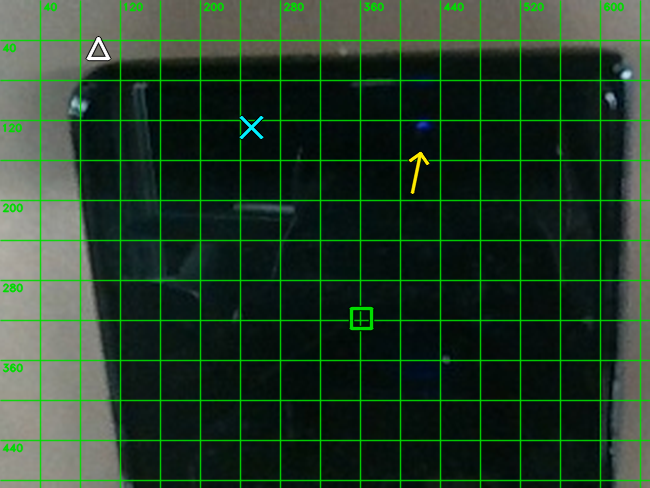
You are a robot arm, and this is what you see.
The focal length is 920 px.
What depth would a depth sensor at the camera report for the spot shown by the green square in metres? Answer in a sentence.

The estimated depth of the spot shown by the green square from the camera is 0.122 meters.

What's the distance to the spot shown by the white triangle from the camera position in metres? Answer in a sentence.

The distance between the lens and the spot shown by the white triangle is 0.125 meters.

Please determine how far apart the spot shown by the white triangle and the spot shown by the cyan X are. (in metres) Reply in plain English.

Straight-line distance, the spot shown by the white triangle to the spot shown by the cyan X: 0.025 meters.

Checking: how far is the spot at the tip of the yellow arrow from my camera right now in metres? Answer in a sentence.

In this image, the depth of the spot at the tip of the yellow arrow is roughly 0.114 meters.

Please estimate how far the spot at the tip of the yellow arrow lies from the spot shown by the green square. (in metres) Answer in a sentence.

The spot at the tip of the yellow arrow and the spot shown by the green square are 0.023 meters apart.

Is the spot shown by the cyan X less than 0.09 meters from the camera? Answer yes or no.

No.

